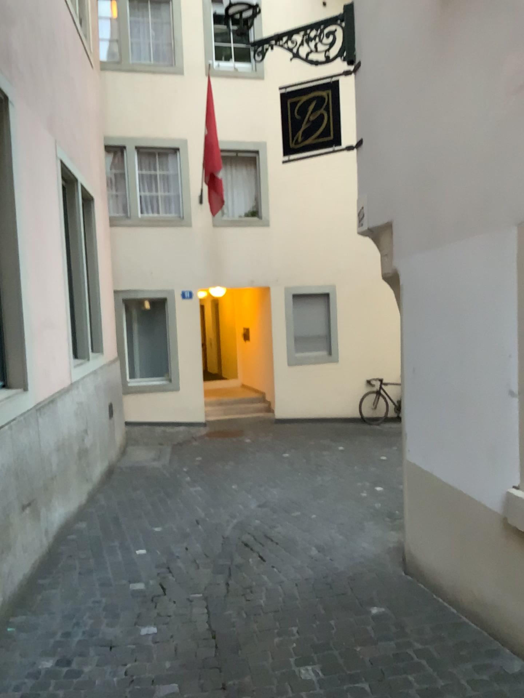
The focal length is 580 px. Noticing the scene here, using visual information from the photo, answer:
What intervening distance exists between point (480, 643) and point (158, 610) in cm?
173

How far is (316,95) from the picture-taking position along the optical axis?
4.49 meters

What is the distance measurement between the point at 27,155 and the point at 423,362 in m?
3.15

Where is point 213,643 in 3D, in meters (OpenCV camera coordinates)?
(-0.24, 1.52, 2.94)

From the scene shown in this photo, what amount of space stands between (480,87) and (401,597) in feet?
8.87

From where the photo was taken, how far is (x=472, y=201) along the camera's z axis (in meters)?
2.82

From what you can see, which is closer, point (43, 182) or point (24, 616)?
point (24, 616)

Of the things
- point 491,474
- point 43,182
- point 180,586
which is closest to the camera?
point 491,474

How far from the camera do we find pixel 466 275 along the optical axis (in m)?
2.89

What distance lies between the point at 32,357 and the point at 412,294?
8.82 feet

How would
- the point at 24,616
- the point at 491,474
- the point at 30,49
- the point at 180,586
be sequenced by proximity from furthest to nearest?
the point at 30,49 > the point at 180,586 > the point at 24,616 > the point at 491,474

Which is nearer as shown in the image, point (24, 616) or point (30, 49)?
point (24, 616)

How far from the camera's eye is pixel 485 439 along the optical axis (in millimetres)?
2789

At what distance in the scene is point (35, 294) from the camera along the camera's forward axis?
440 centimetres

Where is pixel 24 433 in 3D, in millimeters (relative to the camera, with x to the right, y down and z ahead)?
(-1609, 628, 3975)

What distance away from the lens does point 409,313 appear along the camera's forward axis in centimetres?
358

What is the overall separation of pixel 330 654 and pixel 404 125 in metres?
2.94

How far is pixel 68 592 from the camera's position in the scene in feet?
11.9

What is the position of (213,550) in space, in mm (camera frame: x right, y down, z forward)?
(-356, 1556, 4332)

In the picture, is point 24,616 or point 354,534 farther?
point 354,534

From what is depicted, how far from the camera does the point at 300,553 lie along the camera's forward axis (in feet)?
13.7

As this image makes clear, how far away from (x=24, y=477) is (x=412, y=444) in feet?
8.21

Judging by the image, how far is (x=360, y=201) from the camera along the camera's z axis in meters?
4.30
